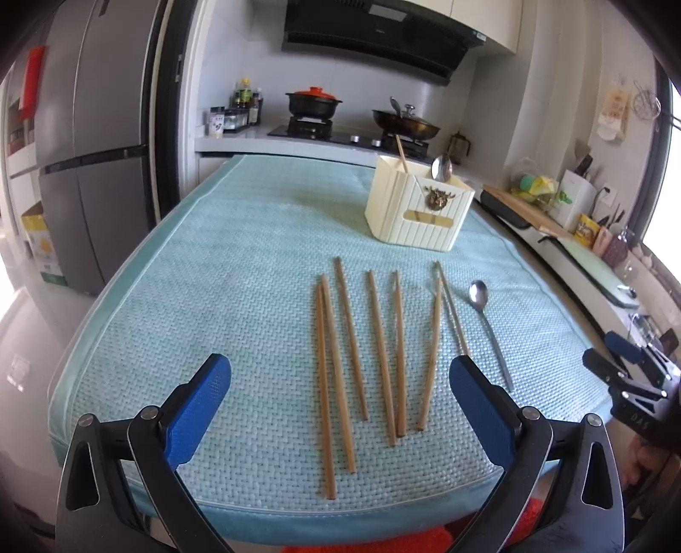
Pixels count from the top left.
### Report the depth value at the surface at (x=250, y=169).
65.6 centimeters

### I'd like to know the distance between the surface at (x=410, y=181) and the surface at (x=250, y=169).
48.3 centimeters

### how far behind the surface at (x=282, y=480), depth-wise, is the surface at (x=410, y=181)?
22.9 centimeters

